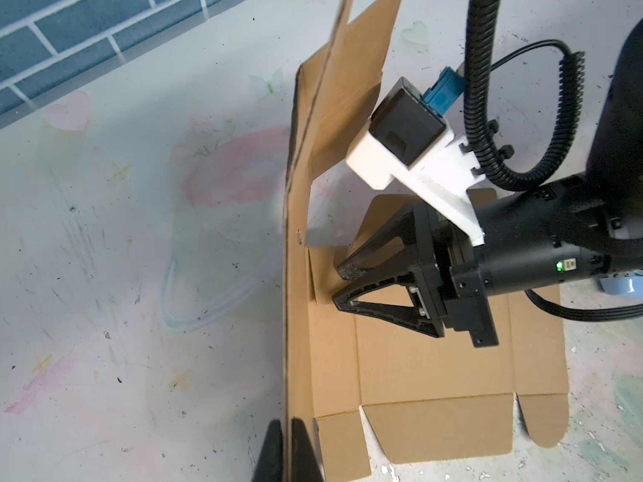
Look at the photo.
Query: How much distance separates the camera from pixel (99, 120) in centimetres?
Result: Around 31.1cm
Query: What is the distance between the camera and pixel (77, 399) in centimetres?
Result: Around 23.3cm
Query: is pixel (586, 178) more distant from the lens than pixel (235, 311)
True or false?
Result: False
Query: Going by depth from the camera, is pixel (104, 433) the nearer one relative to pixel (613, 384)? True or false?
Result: True
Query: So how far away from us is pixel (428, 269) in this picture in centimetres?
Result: Around 17.7cm
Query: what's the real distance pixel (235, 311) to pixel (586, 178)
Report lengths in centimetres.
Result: Around 26.7cm
